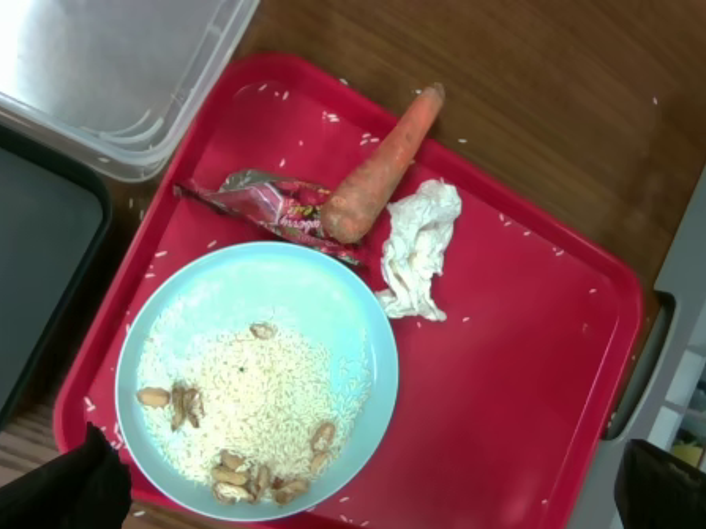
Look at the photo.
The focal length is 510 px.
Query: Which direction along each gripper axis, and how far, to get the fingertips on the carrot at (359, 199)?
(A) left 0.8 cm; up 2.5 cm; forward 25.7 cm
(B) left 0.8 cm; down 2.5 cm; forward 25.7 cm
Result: B
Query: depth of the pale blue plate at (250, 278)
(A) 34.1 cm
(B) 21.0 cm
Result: A
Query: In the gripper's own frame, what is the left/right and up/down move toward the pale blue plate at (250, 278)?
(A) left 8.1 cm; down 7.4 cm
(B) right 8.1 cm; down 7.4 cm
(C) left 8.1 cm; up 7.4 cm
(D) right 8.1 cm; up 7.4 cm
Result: A
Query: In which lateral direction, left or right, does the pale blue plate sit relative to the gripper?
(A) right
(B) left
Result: B
